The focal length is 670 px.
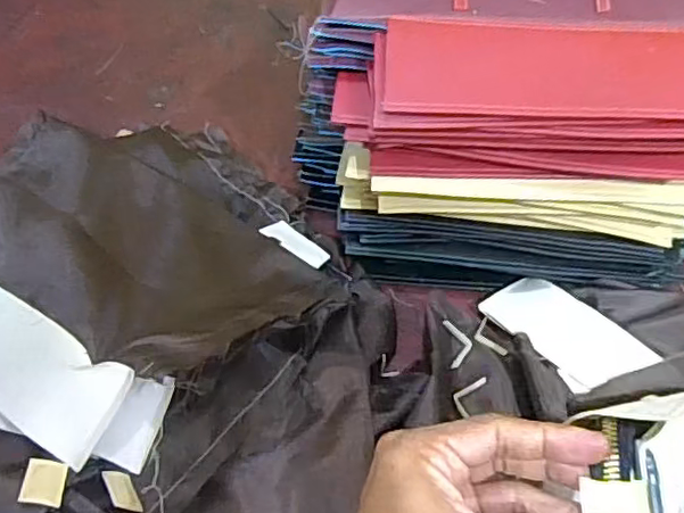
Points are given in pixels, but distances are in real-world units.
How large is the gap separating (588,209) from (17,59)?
0.845 meters

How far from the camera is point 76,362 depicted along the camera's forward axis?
475 millimetres

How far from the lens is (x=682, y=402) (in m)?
0.305

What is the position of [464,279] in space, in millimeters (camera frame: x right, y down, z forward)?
(127, 24, 731)

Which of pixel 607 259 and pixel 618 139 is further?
pixel 607 259

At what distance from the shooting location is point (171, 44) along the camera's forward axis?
3.276 feet

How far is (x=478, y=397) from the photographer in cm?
62.6

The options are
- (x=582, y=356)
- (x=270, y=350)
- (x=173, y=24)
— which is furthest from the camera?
(x=173, y=24)

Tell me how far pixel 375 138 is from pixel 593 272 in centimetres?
26.6

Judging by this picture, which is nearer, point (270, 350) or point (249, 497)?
point (249, 497)

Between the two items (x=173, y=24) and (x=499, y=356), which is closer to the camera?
(x=499, y=356)

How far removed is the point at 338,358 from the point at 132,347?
195mm

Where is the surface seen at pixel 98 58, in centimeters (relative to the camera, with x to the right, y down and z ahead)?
(-37.1, -30.1, 97.2)

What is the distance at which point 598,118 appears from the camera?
1.943 feet

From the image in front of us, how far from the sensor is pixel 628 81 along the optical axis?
1.927ft

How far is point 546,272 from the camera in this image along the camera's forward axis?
711 millimetres

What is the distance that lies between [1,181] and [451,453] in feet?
2.133

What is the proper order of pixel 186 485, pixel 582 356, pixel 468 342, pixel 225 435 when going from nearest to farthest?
pixel 186 485 < pixel 225 435 < pixel 468 342 < pixel 582 356

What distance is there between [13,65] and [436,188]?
0.716 meters

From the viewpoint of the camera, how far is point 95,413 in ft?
1.454

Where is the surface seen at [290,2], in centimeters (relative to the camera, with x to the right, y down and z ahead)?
(-8.7, -42.0, 109.1)

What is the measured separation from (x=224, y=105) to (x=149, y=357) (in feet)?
1.733

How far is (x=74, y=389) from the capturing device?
0.452m
